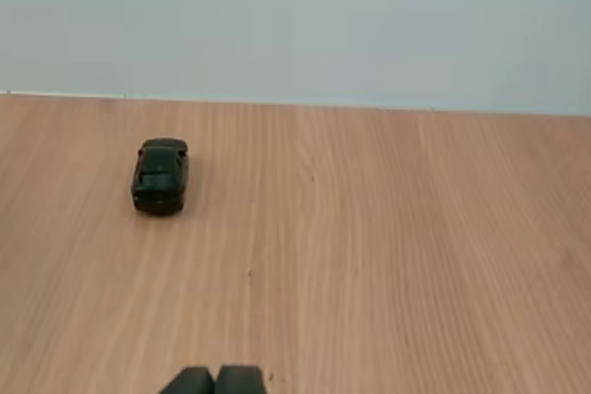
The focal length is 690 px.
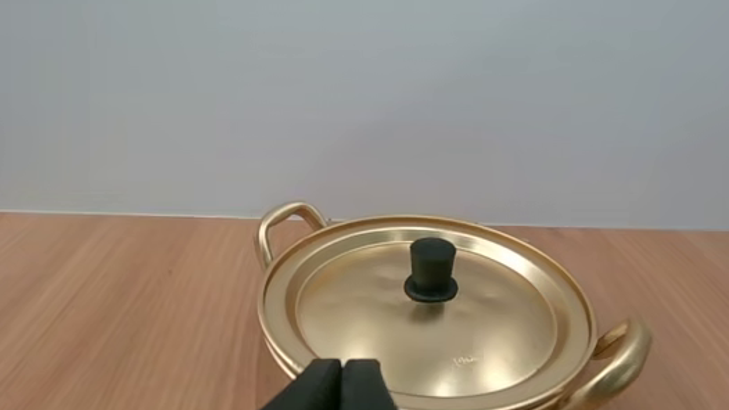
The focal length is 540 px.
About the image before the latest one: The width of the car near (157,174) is 2.8 cm.
